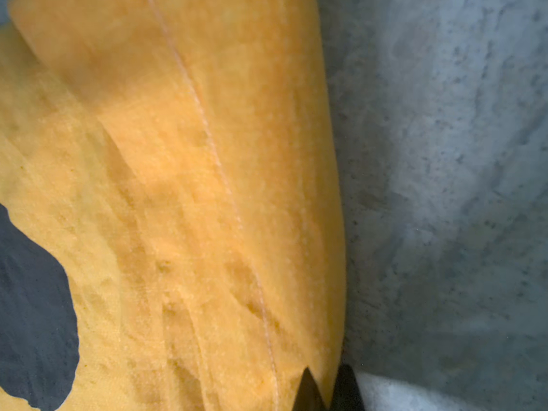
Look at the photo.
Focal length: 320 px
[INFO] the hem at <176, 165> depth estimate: 0.096 m
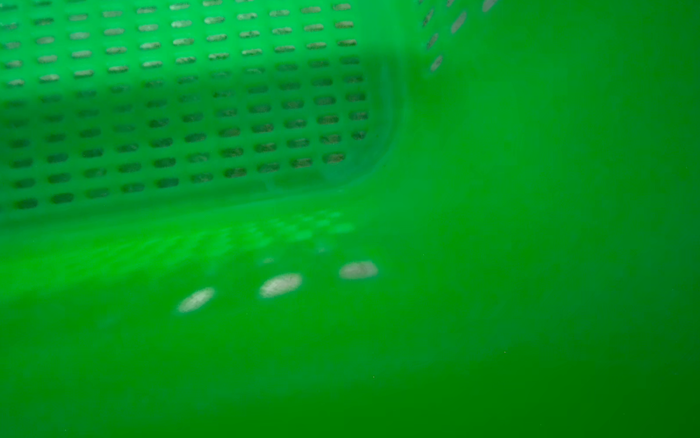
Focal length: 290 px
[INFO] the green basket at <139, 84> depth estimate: 0.109 m
